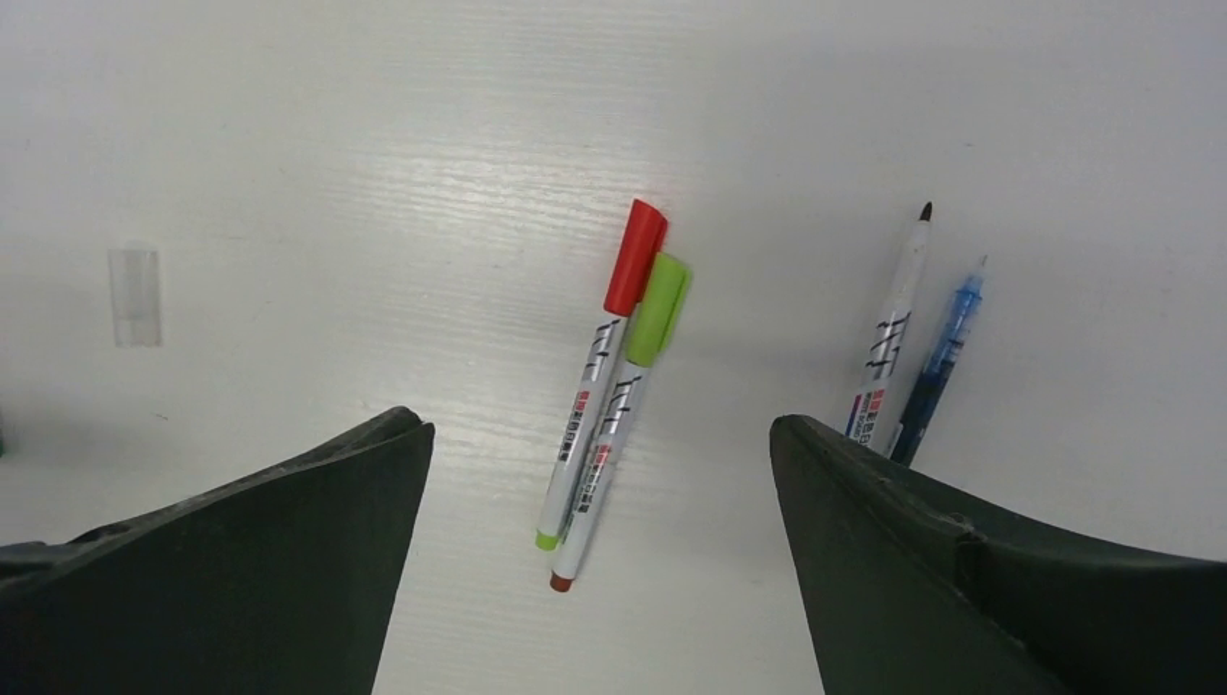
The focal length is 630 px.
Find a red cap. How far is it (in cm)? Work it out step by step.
Location: (646, 225)
Opposite edges: (621, 314), (652, 207)
Apparent span = √((652 − 621)² + (314 − 207)²) = 111 px
Real span ≈ 4.0 cm
Distance from the camera = focal length × real span / apparent span = 630 × 4.0 / 111 = 22.7 cm
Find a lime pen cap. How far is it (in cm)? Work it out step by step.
Location: (657, 314)
Opposite edges: (641, 364), (677, 257)
Apparent span = √((677 − 641)² + (364 − 257)²) = 113 px
Real span ≈ 4.1 cm
Distance from the camera = focal length × real span / apparent span = 630 × 4.1 / 113 = 22.9 cm
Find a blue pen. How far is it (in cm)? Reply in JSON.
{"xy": [935, 375], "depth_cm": 22.4}
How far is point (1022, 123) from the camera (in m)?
0.214
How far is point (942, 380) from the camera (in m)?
0.224
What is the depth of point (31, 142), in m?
0.252
